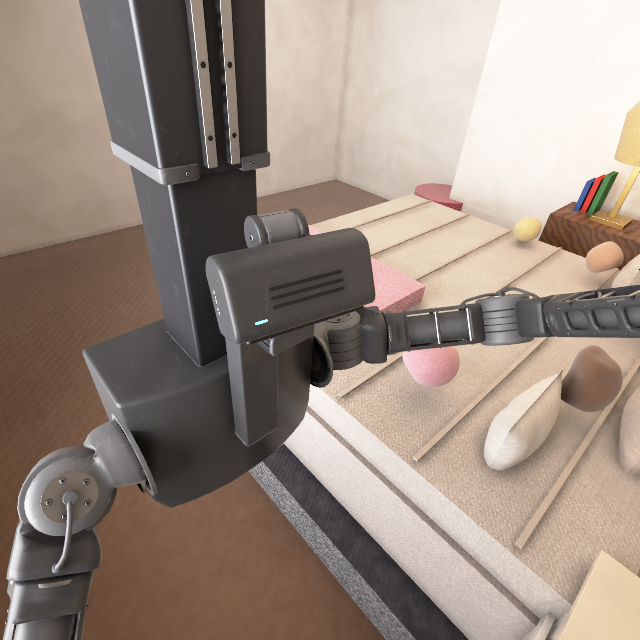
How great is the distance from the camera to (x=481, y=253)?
2.036 metres

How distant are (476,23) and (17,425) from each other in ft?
14.200

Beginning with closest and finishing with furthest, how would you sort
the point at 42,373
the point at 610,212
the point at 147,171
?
the point at 147,171 < the point at 42,373 < the point at 610,212

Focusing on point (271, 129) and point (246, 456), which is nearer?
point (246, 456)

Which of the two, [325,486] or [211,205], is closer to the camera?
[211,205]

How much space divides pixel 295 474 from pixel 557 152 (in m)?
2.628

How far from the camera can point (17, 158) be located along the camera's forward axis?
113.15 inches

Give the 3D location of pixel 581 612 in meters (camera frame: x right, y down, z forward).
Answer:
(0.485, 0.543, 0.729)

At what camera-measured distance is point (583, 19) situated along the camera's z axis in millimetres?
2262

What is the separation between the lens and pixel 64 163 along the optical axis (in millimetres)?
3082

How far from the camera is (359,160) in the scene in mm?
4777

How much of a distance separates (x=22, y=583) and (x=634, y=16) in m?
3.251

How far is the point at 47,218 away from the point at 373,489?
133.26 inches

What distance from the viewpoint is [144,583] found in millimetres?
1390

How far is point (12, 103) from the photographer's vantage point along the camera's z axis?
271.4cm

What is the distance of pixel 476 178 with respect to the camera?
3061mm

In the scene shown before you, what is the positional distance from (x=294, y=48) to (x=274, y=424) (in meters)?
4.368

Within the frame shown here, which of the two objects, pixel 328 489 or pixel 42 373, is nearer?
pixel 328 489

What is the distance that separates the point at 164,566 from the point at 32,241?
2926mm

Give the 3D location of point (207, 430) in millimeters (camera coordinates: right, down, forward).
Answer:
(-167, 164, 583)

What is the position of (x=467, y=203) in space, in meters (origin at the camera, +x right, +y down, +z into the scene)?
(1.199, -0.947, 3.191)

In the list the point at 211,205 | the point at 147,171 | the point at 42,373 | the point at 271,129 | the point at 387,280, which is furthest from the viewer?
the point at 271,129

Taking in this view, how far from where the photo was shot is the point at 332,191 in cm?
478.9
